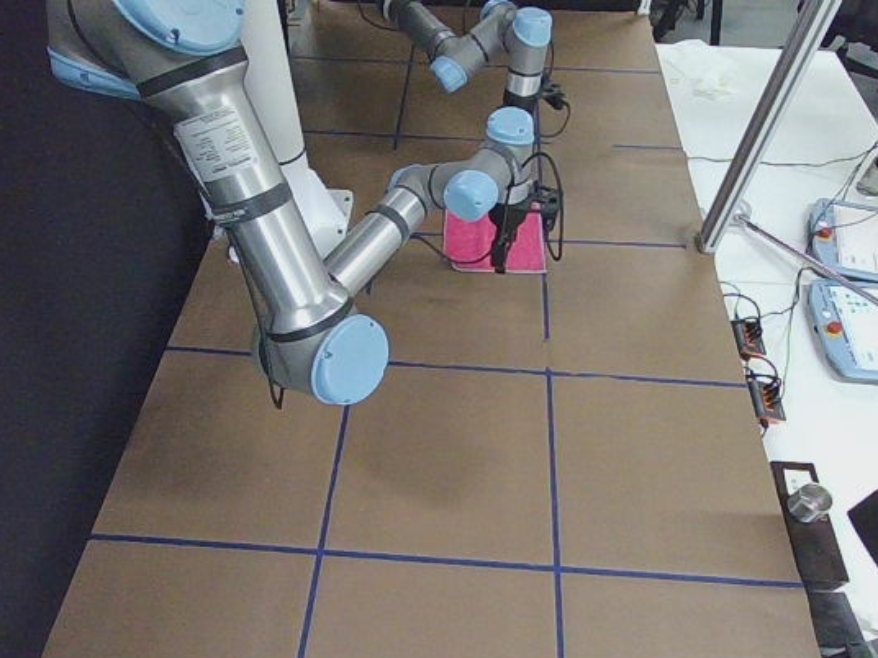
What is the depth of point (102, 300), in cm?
116.8
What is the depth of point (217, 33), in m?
0.562
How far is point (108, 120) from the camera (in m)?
1.123
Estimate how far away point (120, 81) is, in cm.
64.3
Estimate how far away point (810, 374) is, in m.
1.369
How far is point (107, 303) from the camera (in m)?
1.193
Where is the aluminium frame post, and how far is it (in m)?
(806, 30), 1.026 m
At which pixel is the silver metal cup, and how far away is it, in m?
(810, 501), 1.094 m
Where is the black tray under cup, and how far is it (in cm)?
(819, 557), 105.8 cm
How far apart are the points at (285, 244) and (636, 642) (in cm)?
78.3
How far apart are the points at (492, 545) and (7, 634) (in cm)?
81.1
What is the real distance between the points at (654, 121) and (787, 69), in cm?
71.7
